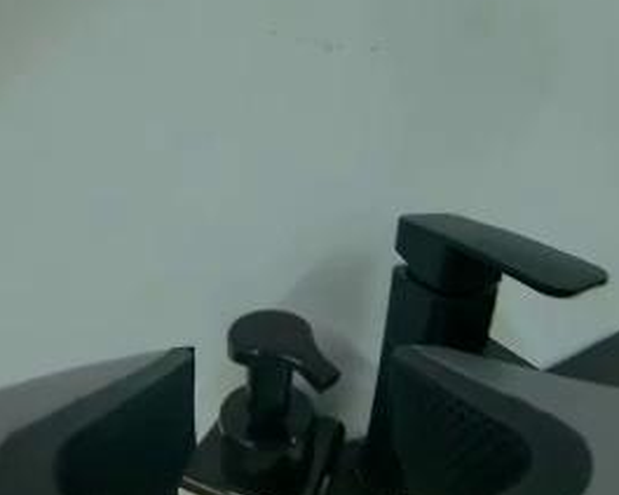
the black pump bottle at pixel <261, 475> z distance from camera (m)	0.159
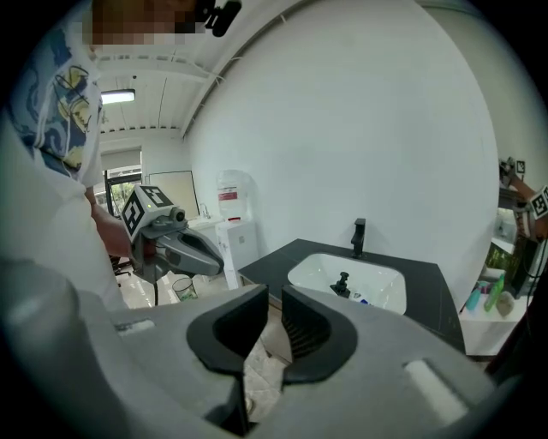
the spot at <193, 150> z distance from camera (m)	2.117
